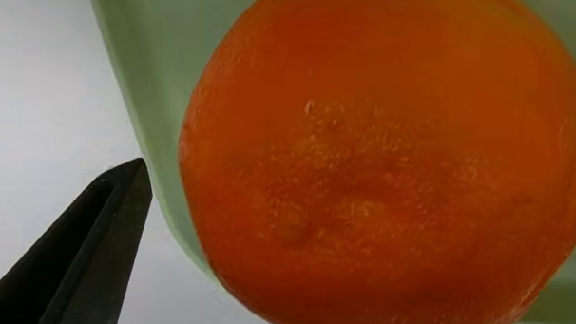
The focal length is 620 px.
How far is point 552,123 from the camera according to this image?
87 mm

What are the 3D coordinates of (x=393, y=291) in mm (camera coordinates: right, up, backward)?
(15, -19, -88)

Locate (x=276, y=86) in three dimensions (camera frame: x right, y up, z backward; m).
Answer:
(-0.001, 0.010, -0.088)

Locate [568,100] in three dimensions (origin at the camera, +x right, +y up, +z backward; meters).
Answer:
(0.043, 0.009, -0.092)

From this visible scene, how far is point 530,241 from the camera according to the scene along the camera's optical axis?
0.09m

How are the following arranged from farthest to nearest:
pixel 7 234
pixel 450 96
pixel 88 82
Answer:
pixel 7 234 → pixel 88 82 → pixel 450 96

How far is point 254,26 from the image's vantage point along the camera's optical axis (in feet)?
0.32

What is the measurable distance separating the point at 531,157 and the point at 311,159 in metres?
0.03

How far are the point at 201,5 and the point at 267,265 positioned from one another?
0.310 feet

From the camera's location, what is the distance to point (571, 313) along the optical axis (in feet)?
0.49

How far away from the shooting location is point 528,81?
0.284ft

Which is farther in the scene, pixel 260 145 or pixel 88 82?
pixel 88 82

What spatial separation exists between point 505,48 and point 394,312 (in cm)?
4.1

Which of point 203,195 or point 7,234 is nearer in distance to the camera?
point 203,195

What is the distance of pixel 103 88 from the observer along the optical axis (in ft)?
0.65

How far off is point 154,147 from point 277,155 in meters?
0.11

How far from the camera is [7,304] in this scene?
0.276 ft

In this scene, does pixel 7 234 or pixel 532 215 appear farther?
pixel 7 234

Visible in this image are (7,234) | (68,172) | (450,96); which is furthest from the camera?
(7,234)

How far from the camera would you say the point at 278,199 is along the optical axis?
0.291 feet

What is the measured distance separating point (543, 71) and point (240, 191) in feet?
0.16

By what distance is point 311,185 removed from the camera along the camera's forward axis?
0.09 m
